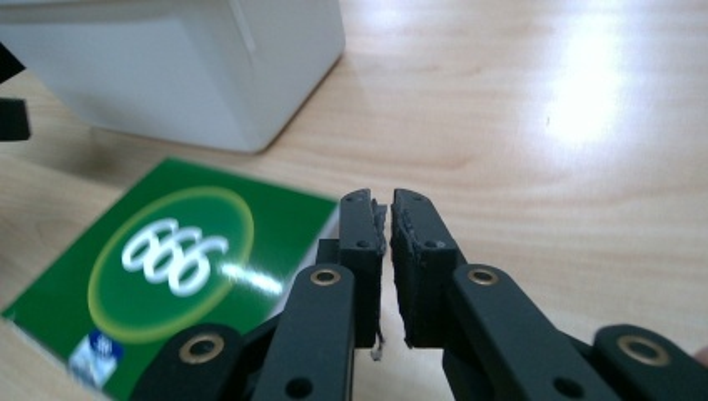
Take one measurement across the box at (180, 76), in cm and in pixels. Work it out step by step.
True span ≈ 22.6 cm
Endpoints: (37, 76), (323, 76)
Span in the image = 323 − 37 = 286 px
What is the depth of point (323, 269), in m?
0.073
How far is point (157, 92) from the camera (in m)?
0.238
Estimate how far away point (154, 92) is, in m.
0.240
